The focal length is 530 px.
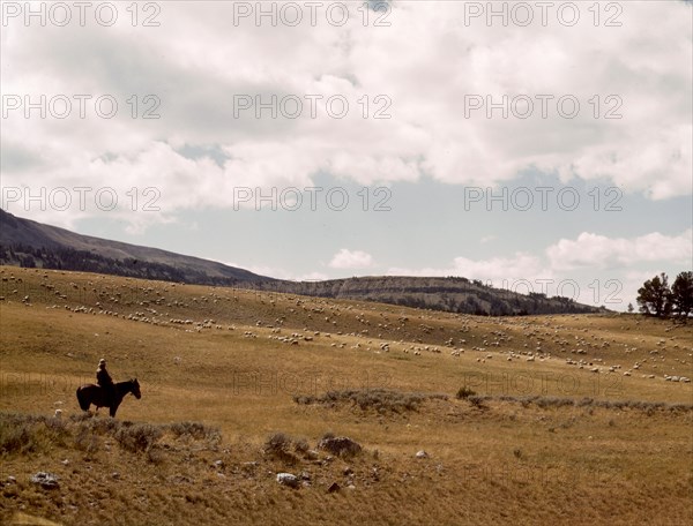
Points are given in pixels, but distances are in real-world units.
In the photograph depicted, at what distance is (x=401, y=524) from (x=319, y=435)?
9.62 meters

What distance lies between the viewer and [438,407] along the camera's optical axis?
124 feet

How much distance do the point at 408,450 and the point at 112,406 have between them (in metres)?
16.2

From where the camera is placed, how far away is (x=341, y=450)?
2442cm

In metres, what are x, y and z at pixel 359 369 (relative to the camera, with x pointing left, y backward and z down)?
(-1.31, -52.03, 10.53)

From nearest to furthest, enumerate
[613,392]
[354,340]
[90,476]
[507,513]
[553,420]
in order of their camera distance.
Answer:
[90,476] < [507,513] < [553,420] < [613,392] < [354,340]

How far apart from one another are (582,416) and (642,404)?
6.67 m

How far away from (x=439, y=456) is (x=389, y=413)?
9.84m

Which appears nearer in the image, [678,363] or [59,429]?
[59,429]

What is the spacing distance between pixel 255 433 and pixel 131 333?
32552 millimetres

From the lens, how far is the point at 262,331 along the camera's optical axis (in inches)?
2751

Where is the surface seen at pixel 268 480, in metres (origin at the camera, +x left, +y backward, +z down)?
(3.05, -20.64, 8.51)

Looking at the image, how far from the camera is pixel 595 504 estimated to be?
78.6 ft

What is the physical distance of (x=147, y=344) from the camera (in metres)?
52.2

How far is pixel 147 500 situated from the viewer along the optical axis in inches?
679

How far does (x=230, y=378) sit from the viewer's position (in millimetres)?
46500

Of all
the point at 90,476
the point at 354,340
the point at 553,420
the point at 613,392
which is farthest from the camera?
the point at 354,340

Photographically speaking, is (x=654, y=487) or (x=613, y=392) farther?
(x=613, y=392)

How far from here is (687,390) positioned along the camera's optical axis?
176 feet

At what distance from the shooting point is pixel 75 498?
16078 millimetres

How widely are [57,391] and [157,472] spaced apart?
2005 centimetres

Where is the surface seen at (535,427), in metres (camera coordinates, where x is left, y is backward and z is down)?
(-12.59, -35.19, 10.97)

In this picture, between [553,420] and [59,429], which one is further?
[553,420]
